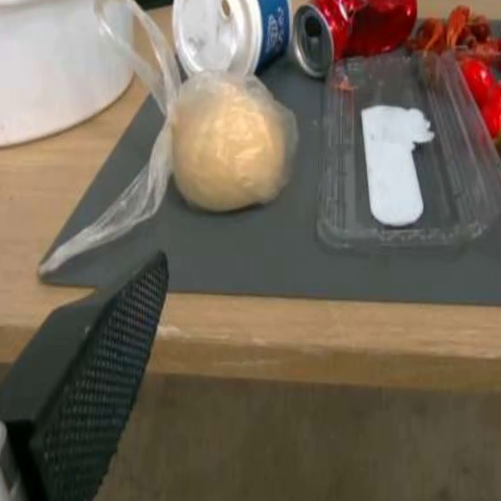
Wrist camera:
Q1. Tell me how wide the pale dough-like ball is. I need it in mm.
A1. It's about 73 mm across.

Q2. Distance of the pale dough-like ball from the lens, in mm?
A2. Close to 270 mm.

